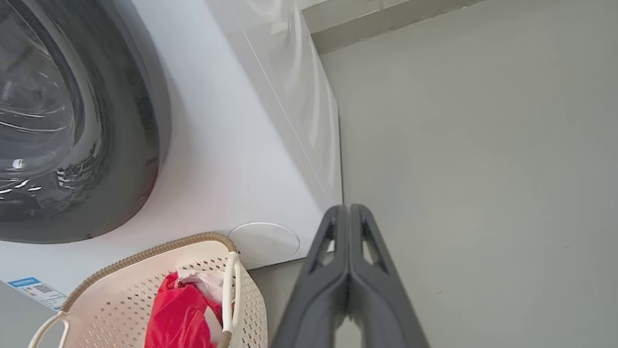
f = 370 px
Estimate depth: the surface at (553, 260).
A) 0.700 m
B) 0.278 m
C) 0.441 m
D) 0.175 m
C
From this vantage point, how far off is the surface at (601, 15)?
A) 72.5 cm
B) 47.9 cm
A
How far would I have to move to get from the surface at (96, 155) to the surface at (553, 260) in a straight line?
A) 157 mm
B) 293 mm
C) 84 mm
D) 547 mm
D
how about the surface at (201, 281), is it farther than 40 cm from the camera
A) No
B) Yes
B
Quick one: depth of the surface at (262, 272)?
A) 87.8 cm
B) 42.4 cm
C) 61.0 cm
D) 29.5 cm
C
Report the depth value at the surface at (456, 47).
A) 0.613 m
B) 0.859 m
B
